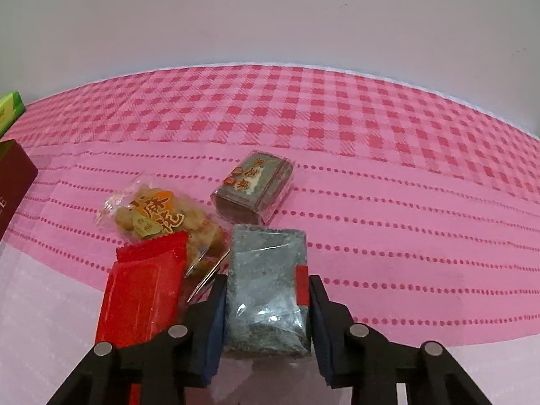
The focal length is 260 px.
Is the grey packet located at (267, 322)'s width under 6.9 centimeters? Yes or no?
yes
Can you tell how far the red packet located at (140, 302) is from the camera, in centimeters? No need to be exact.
10 centimeters
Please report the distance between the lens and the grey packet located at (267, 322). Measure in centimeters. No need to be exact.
9 centimeters
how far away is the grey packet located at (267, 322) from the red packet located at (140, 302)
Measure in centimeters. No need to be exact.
5 centimeters
